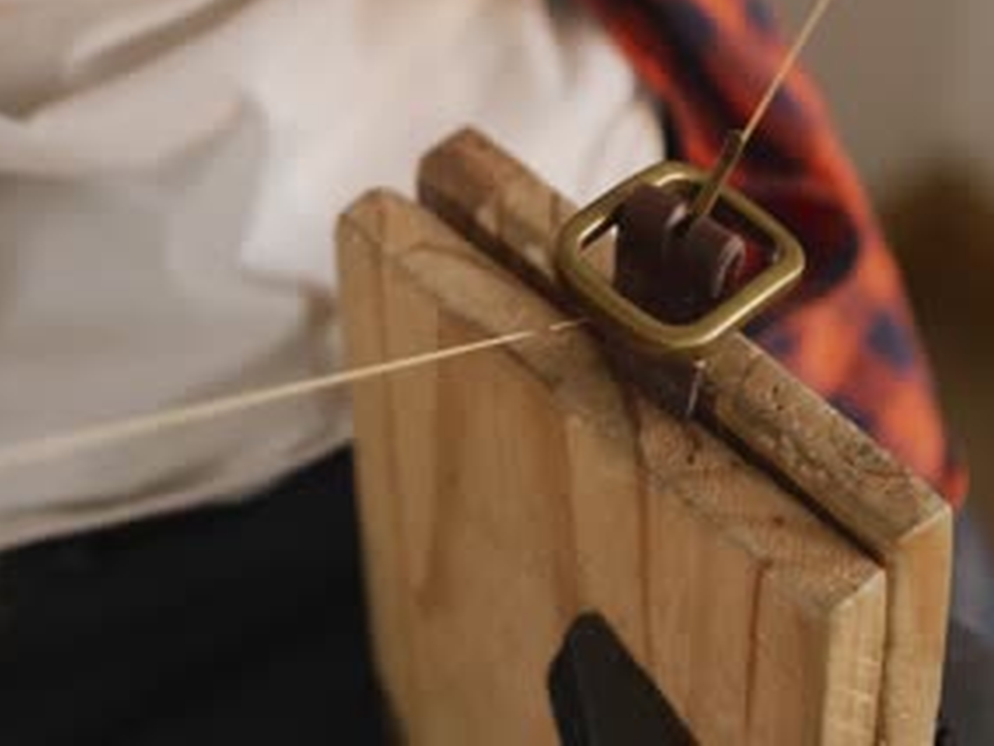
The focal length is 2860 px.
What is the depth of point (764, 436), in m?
0.626
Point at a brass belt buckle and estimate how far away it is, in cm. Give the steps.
Pixel: (652, 320)
Opposite edges: (558, 264), (803, 267)
Span in pixels = sqrt((803 - 558)^2 + (267 - 264)^2) = 245 px
Physical span ≈ 5.4 cm
Depth = focal length * physical span / span in pixels = 2860 * 5.4 / 245 = 63.0 cm
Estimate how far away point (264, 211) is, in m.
0.830
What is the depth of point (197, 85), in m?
0.819
